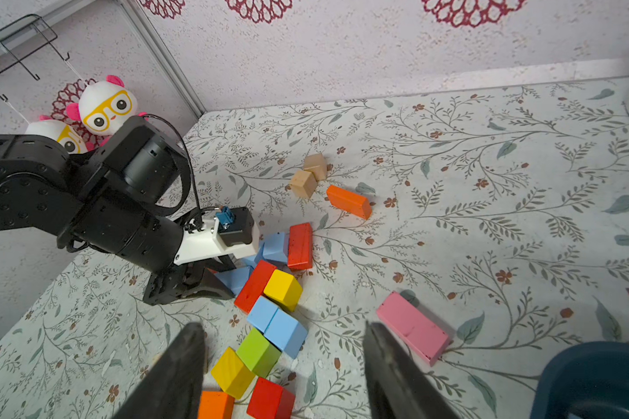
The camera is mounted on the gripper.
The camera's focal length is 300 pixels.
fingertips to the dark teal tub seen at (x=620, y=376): 0.246 m
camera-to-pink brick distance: 0.276 m
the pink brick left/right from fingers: 0.117 m to the right
